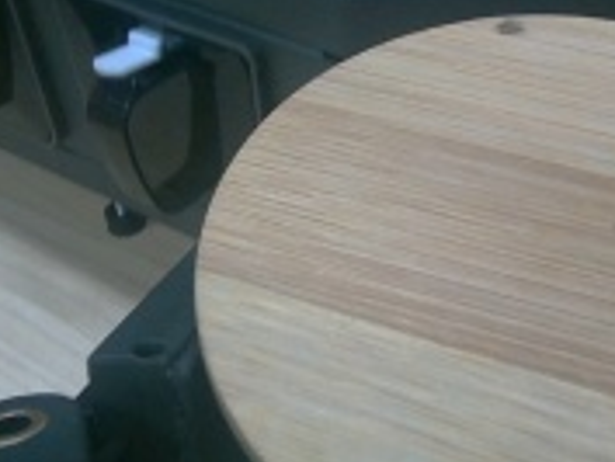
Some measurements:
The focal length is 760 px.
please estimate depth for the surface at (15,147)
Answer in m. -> ~0.359 metres.
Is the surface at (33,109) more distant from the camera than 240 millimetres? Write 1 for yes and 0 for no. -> 1
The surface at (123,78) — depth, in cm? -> ~23.8 centimetres.
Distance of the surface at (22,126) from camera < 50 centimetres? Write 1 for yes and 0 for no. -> 1
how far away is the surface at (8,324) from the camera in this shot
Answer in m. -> ~0.319 metres.
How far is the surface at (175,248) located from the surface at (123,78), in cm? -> ~11.4 centimetres.
